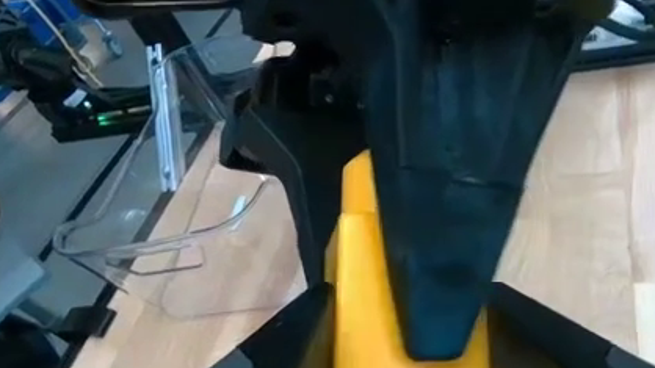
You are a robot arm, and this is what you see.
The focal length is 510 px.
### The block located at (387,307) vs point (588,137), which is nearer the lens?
block located at (387,307)

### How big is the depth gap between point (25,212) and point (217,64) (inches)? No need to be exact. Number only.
78

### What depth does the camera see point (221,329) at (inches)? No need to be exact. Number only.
15

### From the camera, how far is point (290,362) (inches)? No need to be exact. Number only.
3

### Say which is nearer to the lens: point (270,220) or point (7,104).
point (270,220)

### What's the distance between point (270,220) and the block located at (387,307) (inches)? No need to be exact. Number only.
14

